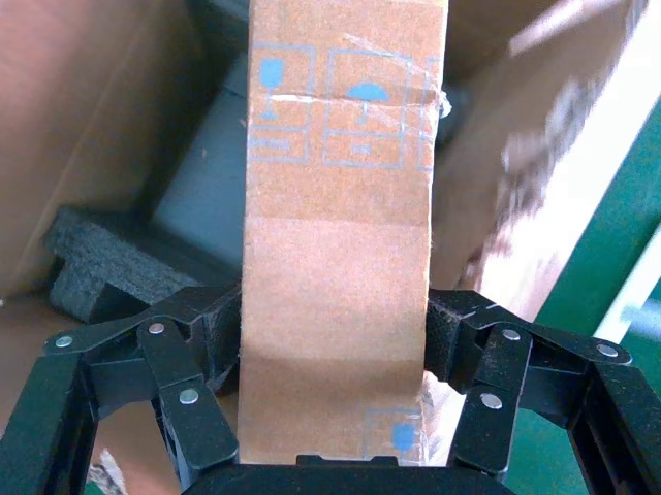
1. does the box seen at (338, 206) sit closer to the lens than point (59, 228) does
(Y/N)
Y
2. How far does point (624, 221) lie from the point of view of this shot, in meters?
about 1.186 m
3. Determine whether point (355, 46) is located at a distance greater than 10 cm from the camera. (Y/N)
Y
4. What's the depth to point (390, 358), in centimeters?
about 12.5 cm
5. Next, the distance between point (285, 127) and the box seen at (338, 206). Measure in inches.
about 1.0 in
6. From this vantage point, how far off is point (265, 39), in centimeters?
about 11.9 cm
